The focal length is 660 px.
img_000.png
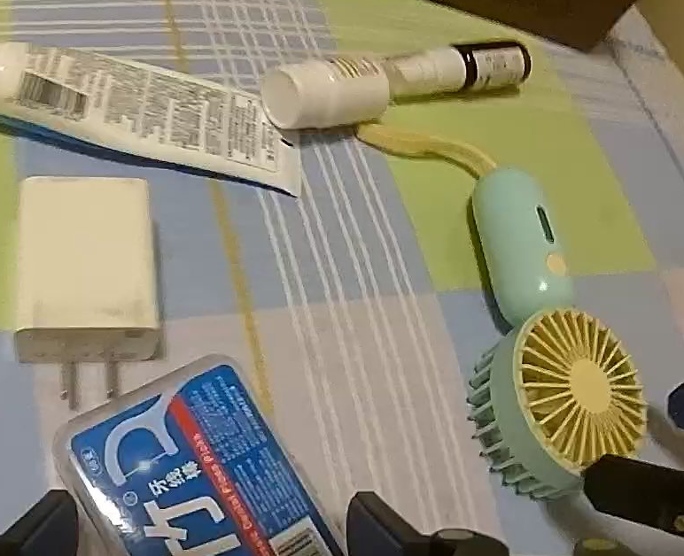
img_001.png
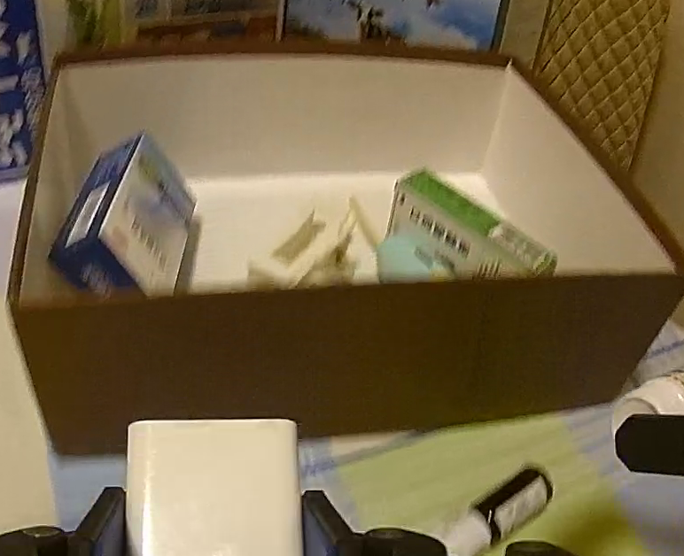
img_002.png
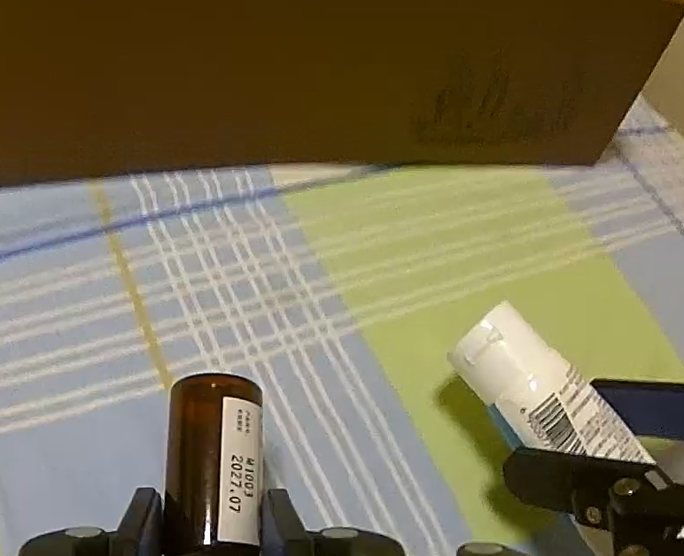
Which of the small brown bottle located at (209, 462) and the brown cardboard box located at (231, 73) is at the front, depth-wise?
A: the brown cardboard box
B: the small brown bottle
B
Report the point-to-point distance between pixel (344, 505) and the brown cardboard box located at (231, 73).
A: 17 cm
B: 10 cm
A
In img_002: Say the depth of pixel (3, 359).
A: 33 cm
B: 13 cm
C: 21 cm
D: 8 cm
C
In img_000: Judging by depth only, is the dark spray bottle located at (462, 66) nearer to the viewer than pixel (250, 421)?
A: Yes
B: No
B
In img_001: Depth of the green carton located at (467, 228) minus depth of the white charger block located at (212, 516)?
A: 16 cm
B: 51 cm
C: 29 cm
C
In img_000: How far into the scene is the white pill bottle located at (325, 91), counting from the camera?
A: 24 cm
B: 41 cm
A
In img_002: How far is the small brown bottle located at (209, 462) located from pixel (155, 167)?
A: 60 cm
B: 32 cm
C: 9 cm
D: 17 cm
D
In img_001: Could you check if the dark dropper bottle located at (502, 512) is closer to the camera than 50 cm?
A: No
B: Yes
B
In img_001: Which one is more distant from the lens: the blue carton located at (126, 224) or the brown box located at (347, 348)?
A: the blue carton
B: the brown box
A
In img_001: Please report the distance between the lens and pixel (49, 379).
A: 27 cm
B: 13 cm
A
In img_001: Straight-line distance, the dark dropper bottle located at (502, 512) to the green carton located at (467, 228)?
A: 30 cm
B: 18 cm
B
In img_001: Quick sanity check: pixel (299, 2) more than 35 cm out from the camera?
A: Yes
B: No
A
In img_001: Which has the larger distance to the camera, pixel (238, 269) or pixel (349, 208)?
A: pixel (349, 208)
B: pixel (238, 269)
A
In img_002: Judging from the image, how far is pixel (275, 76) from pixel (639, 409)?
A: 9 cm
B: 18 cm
B
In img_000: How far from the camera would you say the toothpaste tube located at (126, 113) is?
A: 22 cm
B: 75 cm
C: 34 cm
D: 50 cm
A
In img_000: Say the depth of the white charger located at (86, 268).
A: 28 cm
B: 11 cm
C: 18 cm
C
